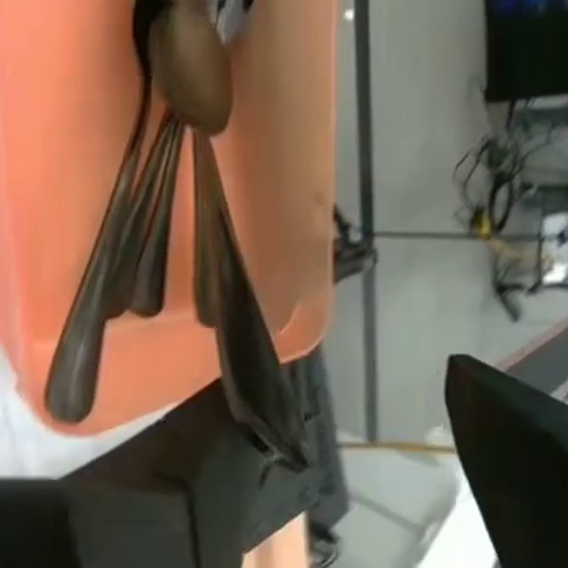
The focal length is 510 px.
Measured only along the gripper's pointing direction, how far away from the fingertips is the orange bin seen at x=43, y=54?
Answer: That'd be 0.100 m.
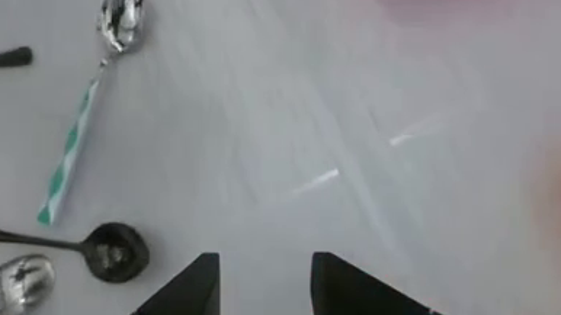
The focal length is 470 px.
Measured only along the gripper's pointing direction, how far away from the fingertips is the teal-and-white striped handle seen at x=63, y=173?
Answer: That'd be 0.252 m.
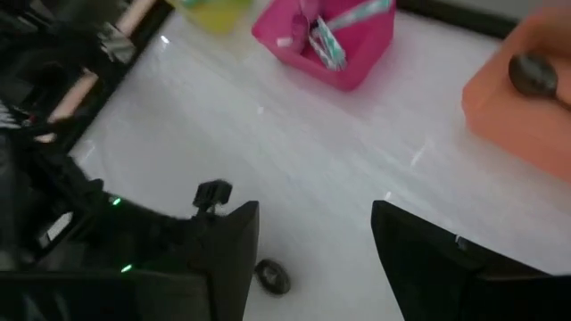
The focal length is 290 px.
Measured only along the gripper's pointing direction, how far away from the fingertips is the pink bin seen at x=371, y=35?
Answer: That'd be 0.284 m.
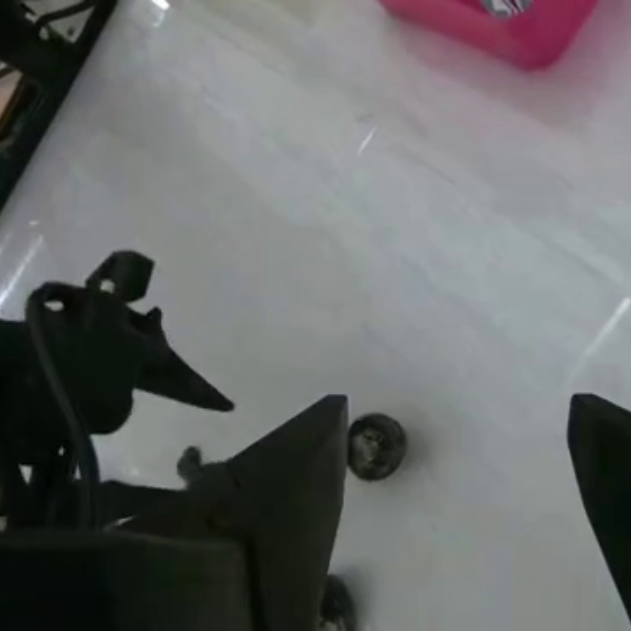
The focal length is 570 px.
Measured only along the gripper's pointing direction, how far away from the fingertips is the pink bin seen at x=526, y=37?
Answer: That'd be 0.279 m.
